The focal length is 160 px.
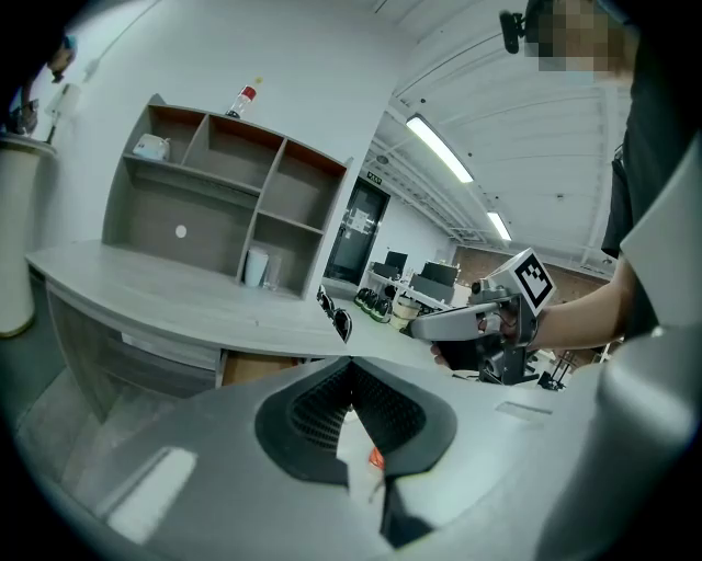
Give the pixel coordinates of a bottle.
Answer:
(244, 100)

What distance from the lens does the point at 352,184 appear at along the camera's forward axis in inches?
28.57

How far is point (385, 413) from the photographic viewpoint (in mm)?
71

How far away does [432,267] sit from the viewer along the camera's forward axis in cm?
255.5

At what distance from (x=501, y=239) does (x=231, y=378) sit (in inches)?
225.39

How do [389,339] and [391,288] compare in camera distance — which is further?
[391,288]

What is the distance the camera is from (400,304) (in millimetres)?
2932

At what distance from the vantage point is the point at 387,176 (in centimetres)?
324.2

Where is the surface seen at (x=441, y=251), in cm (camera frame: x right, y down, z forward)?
(289.7, -80.6, 486.0)

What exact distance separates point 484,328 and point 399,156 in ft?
10.071

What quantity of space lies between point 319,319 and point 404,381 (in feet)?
1.593

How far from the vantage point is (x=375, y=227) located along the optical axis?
12.552ft

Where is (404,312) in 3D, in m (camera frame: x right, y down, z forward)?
(0.966, 0.656, 2.868)

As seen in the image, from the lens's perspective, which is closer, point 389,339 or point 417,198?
point 389,339

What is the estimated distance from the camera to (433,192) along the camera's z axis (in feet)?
10.140

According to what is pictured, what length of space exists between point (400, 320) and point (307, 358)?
2753 millimetres

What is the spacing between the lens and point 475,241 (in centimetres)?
451.1

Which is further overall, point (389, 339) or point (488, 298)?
point (389, 339)
